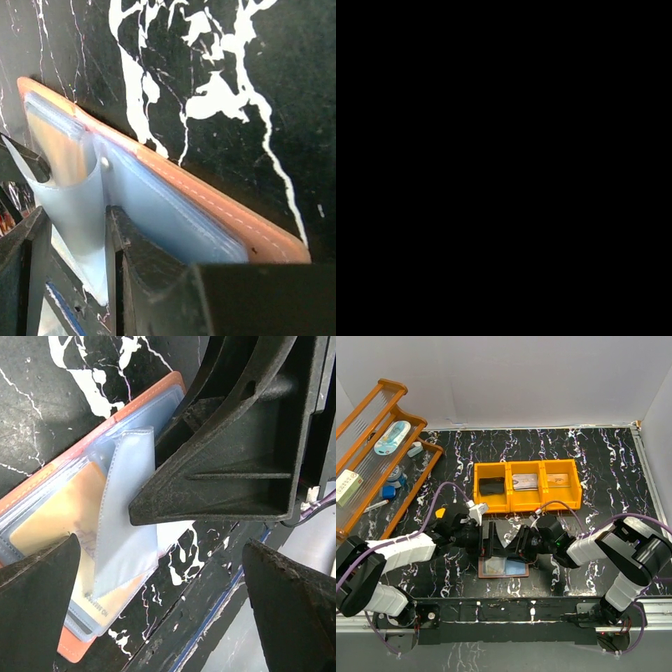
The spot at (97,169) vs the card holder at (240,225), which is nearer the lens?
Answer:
The card holder at (240,225).
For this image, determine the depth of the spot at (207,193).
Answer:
101 millimetres.
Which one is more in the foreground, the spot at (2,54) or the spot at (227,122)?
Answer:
The spot at (227,122).
